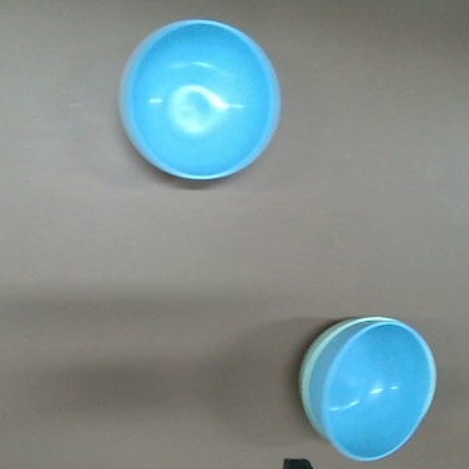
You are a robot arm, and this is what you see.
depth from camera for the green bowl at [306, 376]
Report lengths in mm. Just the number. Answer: 508
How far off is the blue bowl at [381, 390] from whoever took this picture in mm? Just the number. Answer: 542
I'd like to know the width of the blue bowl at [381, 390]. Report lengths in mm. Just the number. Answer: 139
